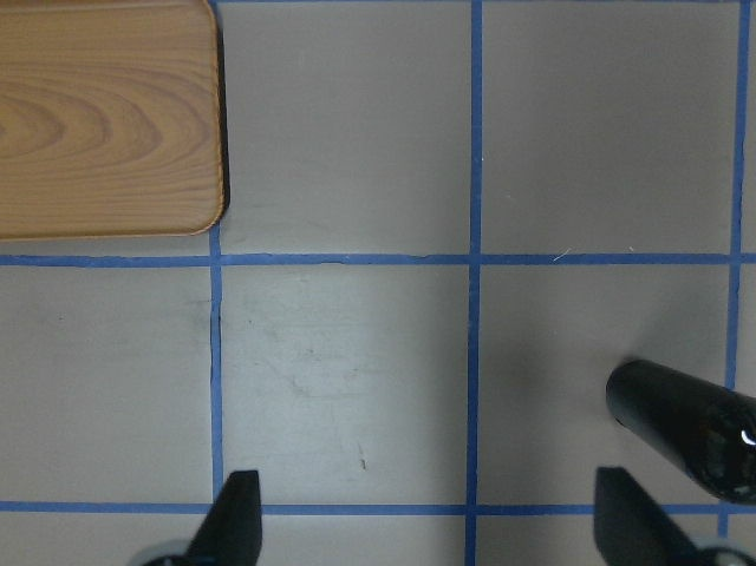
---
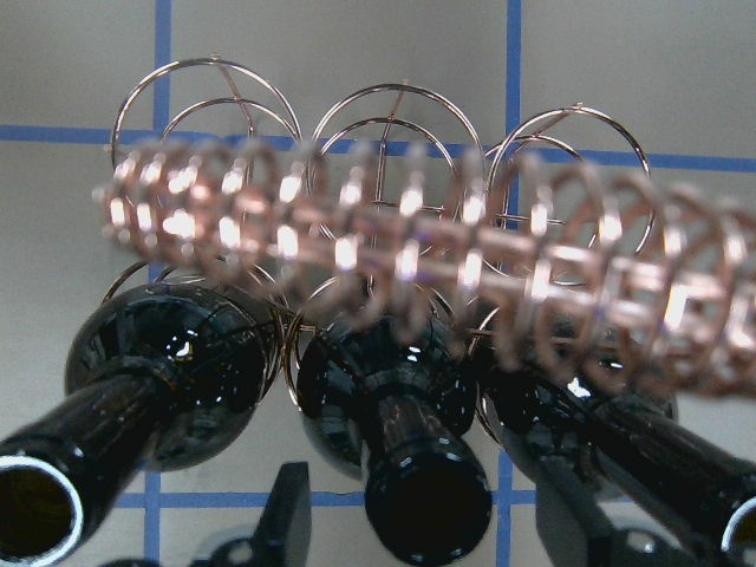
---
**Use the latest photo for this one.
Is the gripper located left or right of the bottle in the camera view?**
Right

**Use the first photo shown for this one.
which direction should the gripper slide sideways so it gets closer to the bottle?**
Right

